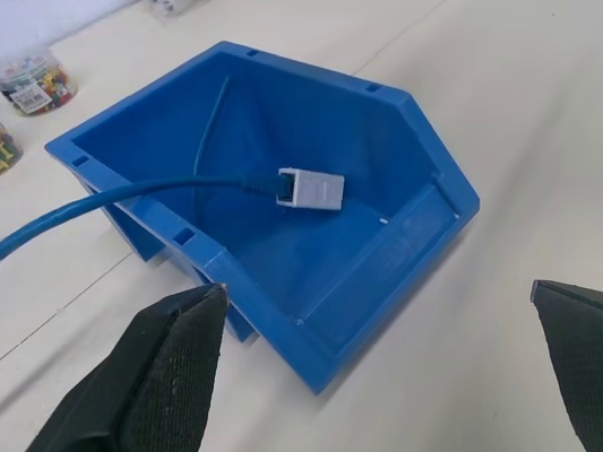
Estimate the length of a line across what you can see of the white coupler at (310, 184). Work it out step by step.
Real size ≈ 2.0 cm
Edge pixels: (308, 207), (312, 170)
Apparent size = sqrt((312 - 308)^2 + (207 - 170)^2) = 37 px
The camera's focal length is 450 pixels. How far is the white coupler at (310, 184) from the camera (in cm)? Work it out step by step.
Distance = focal length * real size / apparent size = 450 * 2.0 / 37 = 24.3 cm
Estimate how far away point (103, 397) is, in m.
0.061
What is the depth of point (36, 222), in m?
0.163
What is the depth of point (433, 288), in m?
0.217
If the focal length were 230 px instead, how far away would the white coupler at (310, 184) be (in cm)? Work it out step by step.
Distance = focal length * real size / apparent size = 230 * 2.0 / 37 = 12.4 cm
